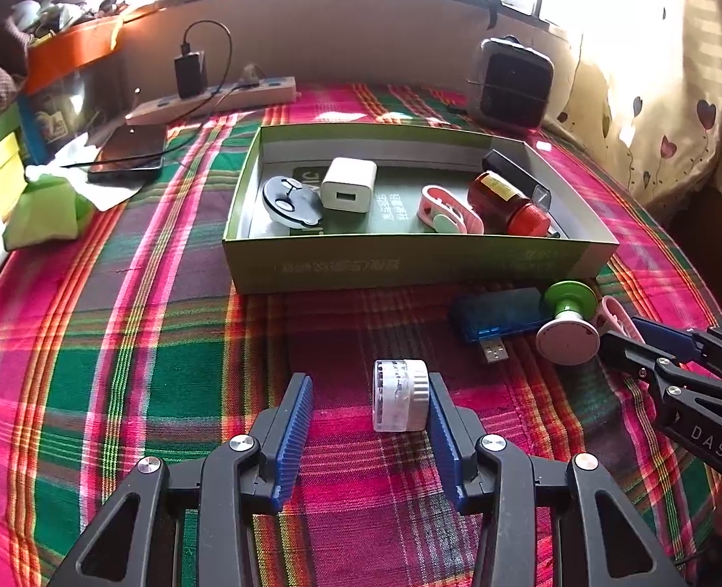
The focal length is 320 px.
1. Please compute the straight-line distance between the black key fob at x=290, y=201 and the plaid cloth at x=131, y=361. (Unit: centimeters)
12.3 centimeters
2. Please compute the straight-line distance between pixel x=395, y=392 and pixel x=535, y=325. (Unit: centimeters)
8.7 centimeters
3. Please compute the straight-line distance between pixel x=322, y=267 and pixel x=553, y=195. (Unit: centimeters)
20.8 centimeters
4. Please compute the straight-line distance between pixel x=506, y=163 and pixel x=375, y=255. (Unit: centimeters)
16.6 centimeters
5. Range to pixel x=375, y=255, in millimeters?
145 millimeters
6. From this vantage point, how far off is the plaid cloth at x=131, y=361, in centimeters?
12.4 centimeters
